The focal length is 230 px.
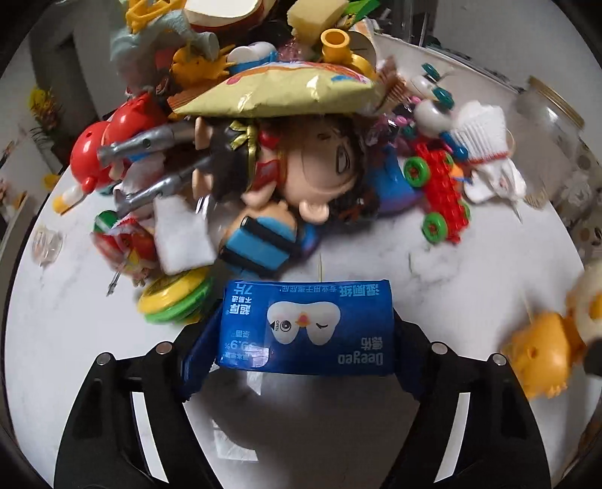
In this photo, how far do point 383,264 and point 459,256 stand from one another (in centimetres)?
6.6

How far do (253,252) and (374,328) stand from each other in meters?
0.065

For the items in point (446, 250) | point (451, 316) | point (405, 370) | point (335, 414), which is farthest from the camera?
point (446, 250)

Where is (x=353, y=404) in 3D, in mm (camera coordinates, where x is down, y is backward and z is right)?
(80, -97, 26)

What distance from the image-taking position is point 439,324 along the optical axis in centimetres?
11.9

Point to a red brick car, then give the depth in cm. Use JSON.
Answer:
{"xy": [442, 192], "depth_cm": 14.3}

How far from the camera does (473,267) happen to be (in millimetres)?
140

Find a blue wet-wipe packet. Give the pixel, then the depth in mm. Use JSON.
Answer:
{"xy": [309, 327], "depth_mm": 90}

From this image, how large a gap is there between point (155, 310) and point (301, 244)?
8.1cm

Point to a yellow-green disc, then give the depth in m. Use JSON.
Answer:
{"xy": [175, 298], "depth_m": 0.090}

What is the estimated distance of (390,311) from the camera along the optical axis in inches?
3.53

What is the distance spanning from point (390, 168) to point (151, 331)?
7.35 inches

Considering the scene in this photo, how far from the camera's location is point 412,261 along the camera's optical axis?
14.2 cm

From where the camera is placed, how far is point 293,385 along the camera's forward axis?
0.338 feet

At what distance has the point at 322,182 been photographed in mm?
105

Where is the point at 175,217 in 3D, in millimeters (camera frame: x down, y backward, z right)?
(-12, -88, -54)

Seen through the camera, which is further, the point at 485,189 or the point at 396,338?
the point at 485,189

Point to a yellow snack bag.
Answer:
[286,92]

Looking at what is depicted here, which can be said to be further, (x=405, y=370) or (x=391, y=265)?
(x=391, y=265)

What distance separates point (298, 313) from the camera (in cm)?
9.3

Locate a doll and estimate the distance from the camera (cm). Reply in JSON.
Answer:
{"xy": [312, 166], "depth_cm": 10.2}

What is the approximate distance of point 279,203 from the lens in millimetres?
113
